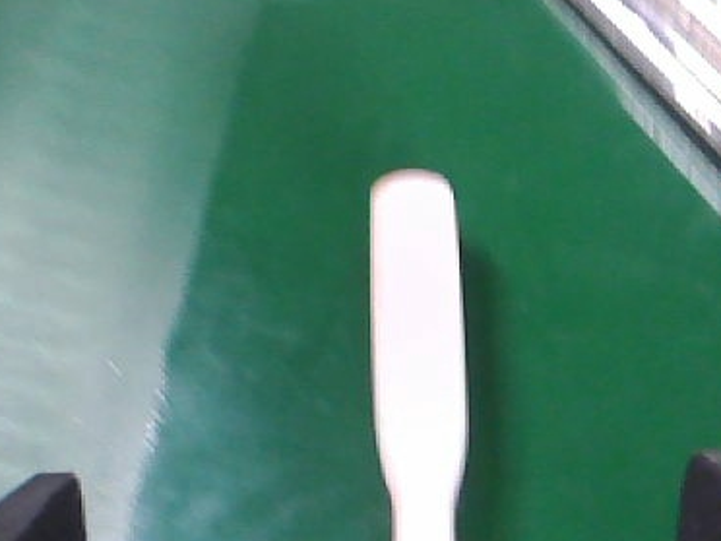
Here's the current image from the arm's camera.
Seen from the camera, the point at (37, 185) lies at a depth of 52.2cm.
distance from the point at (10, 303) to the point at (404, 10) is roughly 27.6cm
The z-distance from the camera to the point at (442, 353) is 40.7cm.
